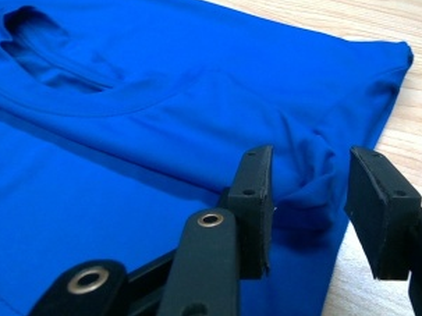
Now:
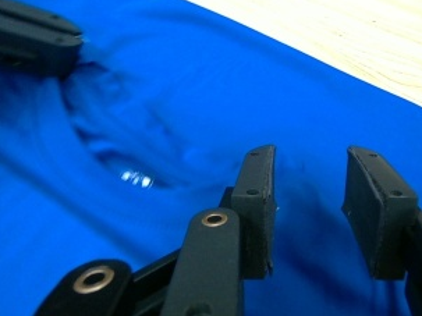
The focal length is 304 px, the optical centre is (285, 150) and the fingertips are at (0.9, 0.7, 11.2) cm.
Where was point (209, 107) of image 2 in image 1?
[147, 49]
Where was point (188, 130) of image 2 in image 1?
[129, 64]
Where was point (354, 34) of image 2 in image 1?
out of view
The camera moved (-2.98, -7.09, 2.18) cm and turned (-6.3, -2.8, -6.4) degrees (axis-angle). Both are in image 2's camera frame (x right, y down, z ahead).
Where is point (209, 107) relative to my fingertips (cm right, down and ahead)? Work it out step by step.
In image 1: (147, 49)
Lens distortion: small
Corrected for the turn = (147, 49) rotated by (6.3, 2.8, 6.4) degrees = (173, -2)
Shift in y = -2 − 107 = -109 px
Pixels from centre = -2 − 150 = -152 px
Depth = (focal length × move down − pixels from centre × move ahead) ÷ shift = (304 × (-7.09) − (-152) × 2.18) ÷ (-109) = (-2155.36 − (-331.36)) ÷ (-109) = -1824 ÷ (-109) = 16.7 cm
Right of the camera = (x − centre x) × depth ÷ focal length = (209 − 285) × 16.7 ÷ 304 = -4.2 cm
Down from the camera = (y − centre y) × depth ÷ focal length = (107 − 150) × 16.7 ÷ 304 = -2.4 cm
From the fingertips = (right, down, depth) − fingertips = (-4.2, -2.4, 16.7) − (0.9, 0.7, 11.2) = (-5.1, -3.1, 5.5) cm
Would closing now pinch that exact spot? no
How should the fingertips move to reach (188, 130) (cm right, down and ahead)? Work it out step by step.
In image 1: (129, 64)
Lens distortion: small
Corrected for the turn = (129, 64) rotated by (6.3, 2.8, 6.4) degrees = (154, 12)
Shift in y = 12 − 130 = -118 px
Pixels from centre = 12 − 150 = -138 px
Depth = (focal length × move down − pixels from centre × move ahead) ÷ shift = (304 × (-7.09) − (-138) × 2.18) ÷ (-118) = (-2155.36 − (-300.84)) ÷ (-118) = -1854.52 ÷ (-118) = 15.7 cm
Right of the camera = (x − centre x) × depth ÷ focal length = (188 − 285) × 15.7 ÷ 304 = -5.0 cm
Down from the camera = (y − centre y) × depth ÷ focal length = (130 − 150) × 15.7 ÷ 304 = -1.0 cm
From the fingertips = (right, down, depth) − fingertips = (-5.0, -1.0, 15.7) − (0.9, 0.7, 11.2) = (-5.9, -1.7, 4.5) cm
Would closing now pinch that exact spot? no
